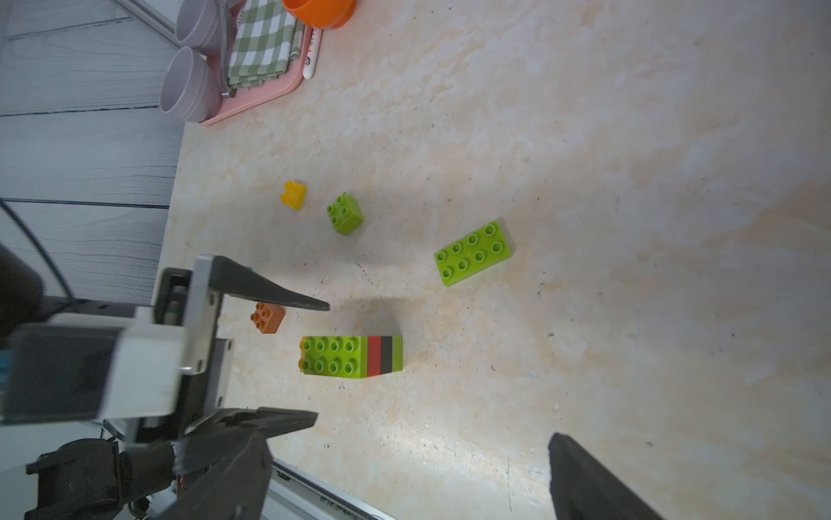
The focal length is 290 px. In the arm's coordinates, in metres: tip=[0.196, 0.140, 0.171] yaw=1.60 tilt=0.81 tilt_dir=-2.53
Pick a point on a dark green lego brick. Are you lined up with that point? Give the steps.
Dark green lego brick: pixel (333, 356)
Going straight down, the gripper lands at: (513, 380)
Error right in the picture ≈ -0.130 m
Error up in the picture ≈ 0.016 m
Picture right, in the arm's axes = (cos(yaw), sin(yaw)) = (cos(1.60), sin(1.60)) = (-0.029, 1.000)
Picture up, in the arm's axes = (-sin(yaw), cos(yaw)) = (-1.000, -0.029)
Move = error right * picture right + error up * picture up = -0.130 * (-0.029, 1.000) + 0.016 * (-1.000, -0.029) = (-0.012, -0.130) m
Goal = tip + move = (0.196, 0.140) + (-0.012, -0.130) = (0.184, 0.010) m
Distance to move = sqrt((-0.012)^2 + (-0.130)^2) = 0.131 m
Lined up (within 0.02 m)? 0.131 >= 0.02, so no
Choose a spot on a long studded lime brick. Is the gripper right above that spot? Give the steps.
Long studded lime brick: pixel (477, 251)
Going straight down, the gripper lands at: (513, 380)
Error right in the picture ≈ -0.021 m
Error up in the picture ≈ 0.099 m
Picture right, in the arm's axes = (cos(yaw), sin(yaw)) = (cos(1.60), sin(1.60)) = (-0.029, 1.000)
Picture up, in the arm's axes = (-sin(yaw), cos(yaw)) = (-1.000, -0.029)
Move = error right * picture right + error up * picture up = -0.021 * (-0.029, 1.000) + 0.099 * (-1.000, -0.029) = (-0.098, -0.024) m
Goal = tip + move = (0.196, 0.140) + (-0.098, -0.024) = (0.098, 0.116) m
Distance to move = sqrt((-0.098)^2 + (-0.024)^2) = 0.101 m
Lined up (within 0.02 m)? 0.101 >= 0.02, so no
